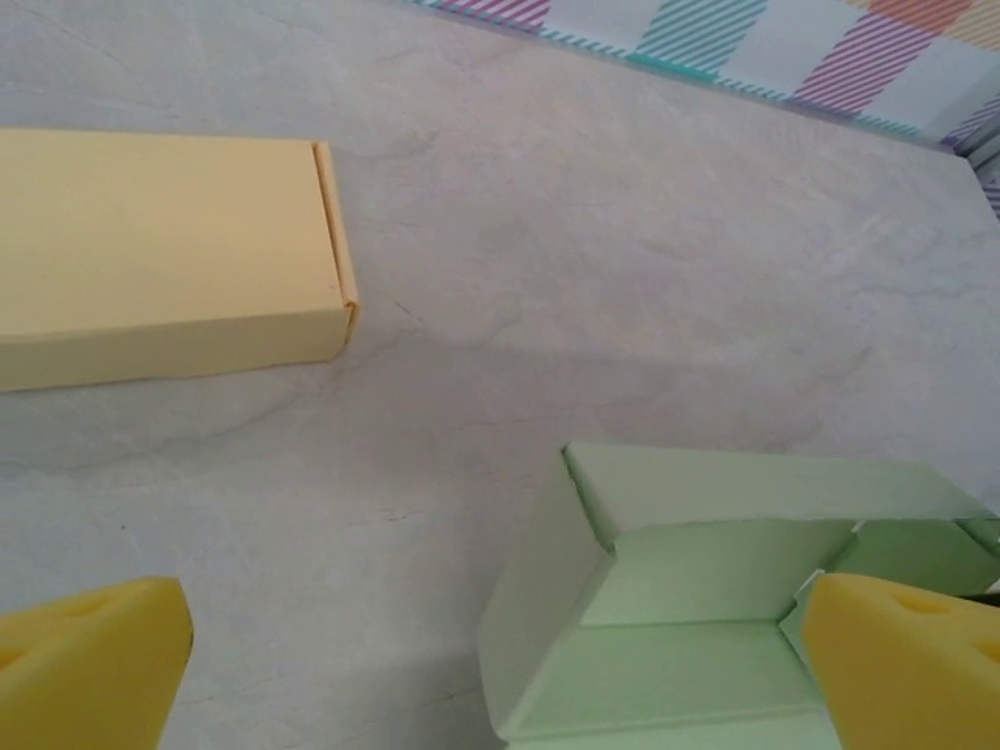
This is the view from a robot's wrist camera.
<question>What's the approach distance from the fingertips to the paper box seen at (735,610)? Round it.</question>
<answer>about 0.11 m</answer>
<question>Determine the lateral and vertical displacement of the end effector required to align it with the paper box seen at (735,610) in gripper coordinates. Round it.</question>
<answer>0.10 m right, 0.12 m down</answer>
